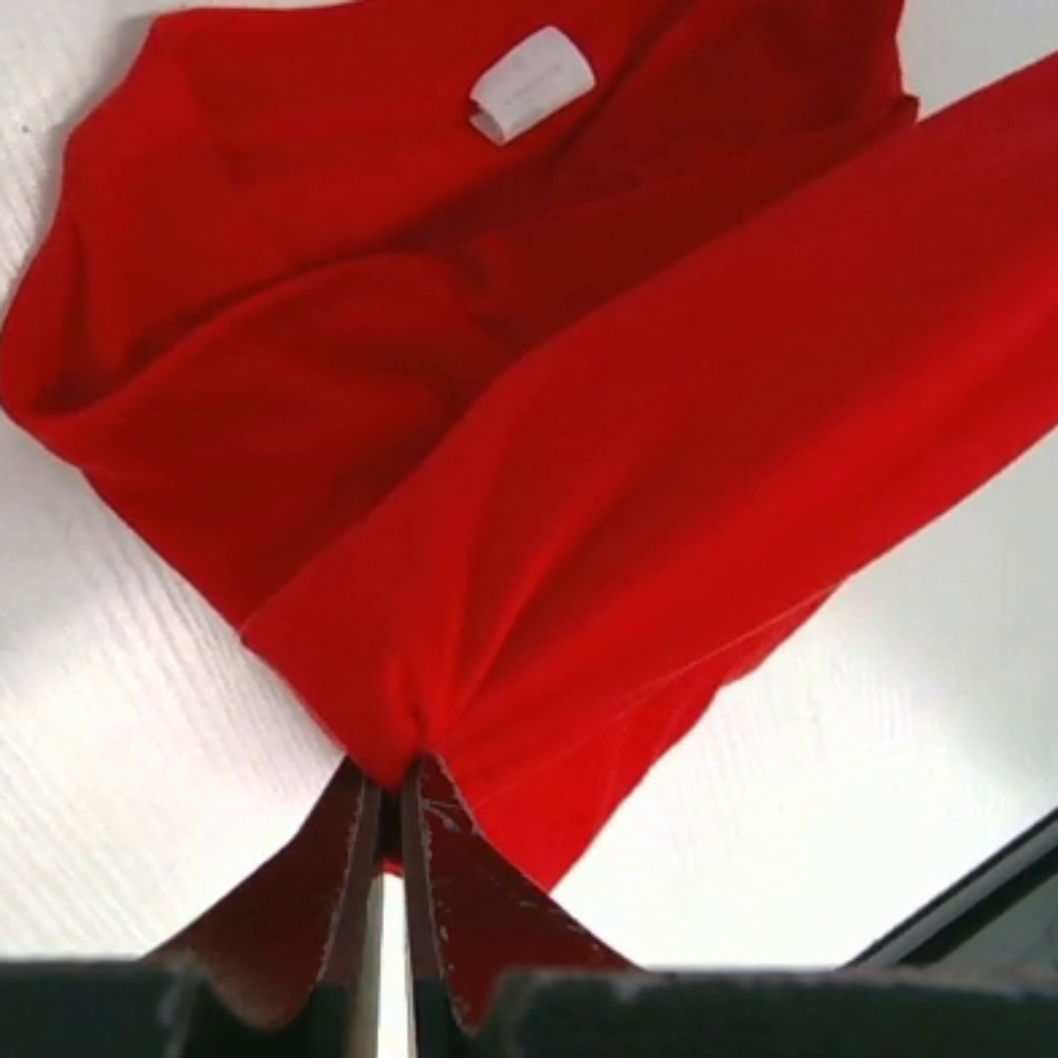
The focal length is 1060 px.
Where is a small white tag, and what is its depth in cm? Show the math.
Pixel: (543, 71)
Opposite edges: (472, 119), (580, 51)
Apparent span = √((580 − 472)² + (119 − 51)²) = 128 px
Physical span ≈ 2.9 cm
Distance from the camera = focal length × physical span ÷ apparent span = 1060 × 2.9 ÷ 128 = 24.0 cm
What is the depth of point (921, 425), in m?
0.156
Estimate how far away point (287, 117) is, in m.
0.217
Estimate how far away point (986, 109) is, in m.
0.168
